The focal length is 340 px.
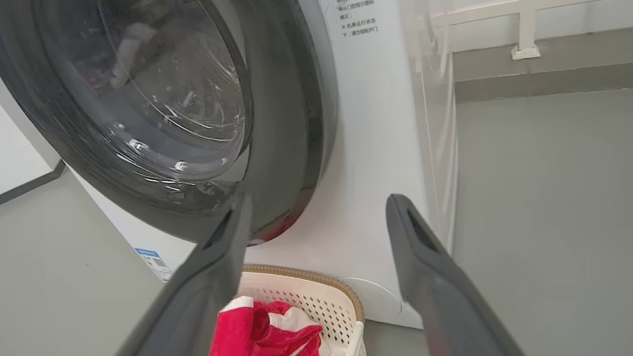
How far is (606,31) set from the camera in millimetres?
1088

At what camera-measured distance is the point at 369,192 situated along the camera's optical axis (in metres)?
0.39

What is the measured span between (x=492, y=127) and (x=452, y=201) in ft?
1.48

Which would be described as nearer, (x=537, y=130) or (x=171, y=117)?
(x=171, y=117)

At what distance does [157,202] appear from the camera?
20.40 inches

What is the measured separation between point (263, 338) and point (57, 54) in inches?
19.09

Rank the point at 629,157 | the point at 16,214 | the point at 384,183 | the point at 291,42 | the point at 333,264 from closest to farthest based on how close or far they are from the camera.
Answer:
the point at 291,42 < the point at 384,183 < the point at 333,264 < the point at 629,157 < the point at 16,214

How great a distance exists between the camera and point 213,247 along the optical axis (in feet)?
0.28

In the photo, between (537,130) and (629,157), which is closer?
(629,157)

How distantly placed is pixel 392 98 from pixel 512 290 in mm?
447

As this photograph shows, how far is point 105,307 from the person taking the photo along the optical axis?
811 millimetres

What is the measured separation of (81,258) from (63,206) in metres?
0.52

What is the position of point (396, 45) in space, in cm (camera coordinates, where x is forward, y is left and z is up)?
(28.2, -6.6, 10.9)

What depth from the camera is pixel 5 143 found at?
5.052ft

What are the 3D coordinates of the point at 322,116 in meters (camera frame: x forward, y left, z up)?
(0.302, -0.006, 0.054)

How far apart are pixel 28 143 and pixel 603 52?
233.8cm

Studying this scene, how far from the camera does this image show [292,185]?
36.2cm

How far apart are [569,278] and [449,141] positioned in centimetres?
29.4

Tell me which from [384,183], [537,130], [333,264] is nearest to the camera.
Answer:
[384,183]

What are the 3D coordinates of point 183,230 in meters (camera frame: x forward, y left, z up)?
(0.517, 0.202, -0.080)

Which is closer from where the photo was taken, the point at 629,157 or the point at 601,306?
the point at 601,306

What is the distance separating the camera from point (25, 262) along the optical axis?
3.566 ft

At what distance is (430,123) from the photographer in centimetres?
37.3
